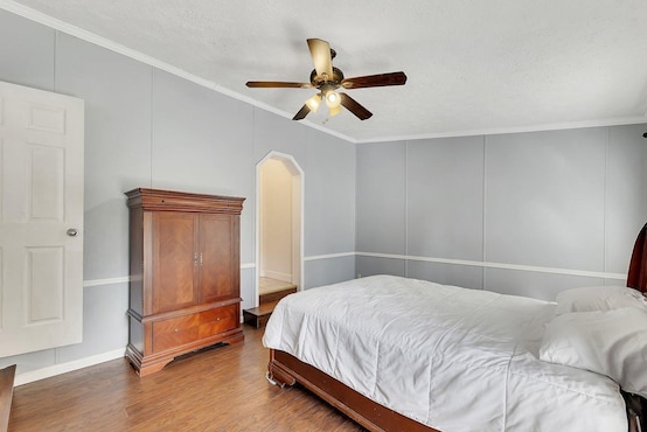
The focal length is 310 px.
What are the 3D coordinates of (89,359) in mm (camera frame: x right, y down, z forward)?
(-2009, 1235, 2723)

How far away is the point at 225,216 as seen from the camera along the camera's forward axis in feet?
10.6

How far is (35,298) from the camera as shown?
2.37 meters

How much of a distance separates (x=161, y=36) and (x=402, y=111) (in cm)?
282

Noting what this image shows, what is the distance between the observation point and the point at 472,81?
3164mm

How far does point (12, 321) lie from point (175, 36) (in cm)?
249

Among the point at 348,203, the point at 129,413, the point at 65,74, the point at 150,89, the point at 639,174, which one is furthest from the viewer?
the point at 348,203

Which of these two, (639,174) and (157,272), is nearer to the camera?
(157,272)

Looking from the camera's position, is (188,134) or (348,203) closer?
(188,134)

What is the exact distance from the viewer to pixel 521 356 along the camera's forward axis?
4.50ft

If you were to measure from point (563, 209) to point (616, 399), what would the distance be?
3785 millimetres

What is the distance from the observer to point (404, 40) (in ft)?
8.27

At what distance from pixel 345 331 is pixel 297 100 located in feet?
9.65

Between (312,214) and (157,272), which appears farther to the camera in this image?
(312,214)

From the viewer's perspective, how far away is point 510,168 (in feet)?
14.4

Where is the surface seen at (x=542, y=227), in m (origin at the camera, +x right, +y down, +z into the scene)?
(3.05, 0.16, 4.18)

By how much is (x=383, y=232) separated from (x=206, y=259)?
10.6 ft

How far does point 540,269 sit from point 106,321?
513 cm

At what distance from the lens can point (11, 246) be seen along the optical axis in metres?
2.29

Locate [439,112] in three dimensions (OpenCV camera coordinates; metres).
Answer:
(1.56, -1.37, 4.08)

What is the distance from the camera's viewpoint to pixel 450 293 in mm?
2611

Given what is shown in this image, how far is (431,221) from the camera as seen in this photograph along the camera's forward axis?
497 centimetres

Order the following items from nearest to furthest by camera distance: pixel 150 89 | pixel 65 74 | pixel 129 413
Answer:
1. pixel 129 413
2. pixel 65 74
3. pixel 150 89
